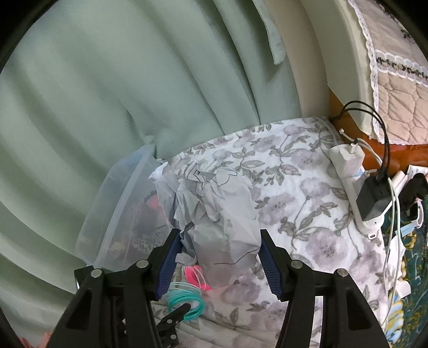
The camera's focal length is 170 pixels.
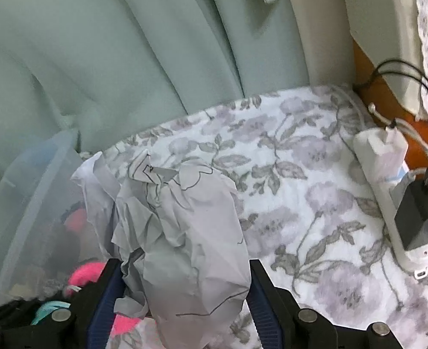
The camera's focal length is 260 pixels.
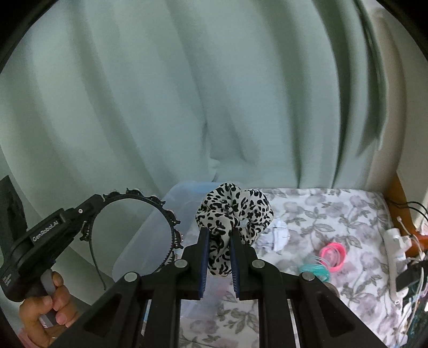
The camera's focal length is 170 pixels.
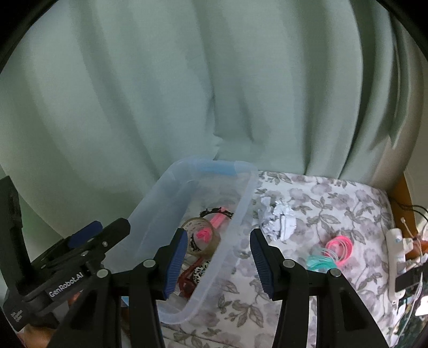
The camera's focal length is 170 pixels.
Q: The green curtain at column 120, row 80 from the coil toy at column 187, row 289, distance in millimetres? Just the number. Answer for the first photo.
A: 522
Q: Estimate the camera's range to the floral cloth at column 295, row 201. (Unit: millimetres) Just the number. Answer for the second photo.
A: 310
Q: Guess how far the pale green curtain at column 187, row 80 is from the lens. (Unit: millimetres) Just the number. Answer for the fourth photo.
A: 311
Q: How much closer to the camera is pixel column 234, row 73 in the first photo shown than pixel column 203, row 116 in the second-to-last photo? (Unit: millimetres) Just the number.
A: 123
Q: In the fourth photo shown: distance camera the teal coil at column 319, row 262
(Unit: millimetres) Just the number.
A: 228
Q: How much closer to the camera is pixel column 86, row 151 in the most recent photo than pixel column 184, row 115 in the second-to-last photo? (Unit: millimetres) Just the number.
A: 146
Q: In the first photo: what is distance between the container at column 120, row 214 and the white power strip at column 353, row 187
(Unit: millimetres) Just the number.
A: 401
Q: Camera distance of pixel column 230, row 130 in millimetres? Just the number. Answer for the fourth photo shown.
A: 432
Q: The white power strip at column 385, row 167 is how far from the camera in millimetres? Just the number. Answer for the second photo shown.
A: 231
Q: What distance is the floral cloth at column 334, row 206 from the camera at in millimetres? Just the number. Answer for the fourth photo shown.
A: 346
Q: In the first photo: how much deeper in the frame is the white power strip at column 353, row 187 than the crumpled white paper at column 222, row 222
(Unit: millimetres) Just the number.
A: 105
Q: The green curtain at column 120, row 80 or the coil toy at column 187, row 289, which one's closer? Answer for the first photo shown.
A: coil toy
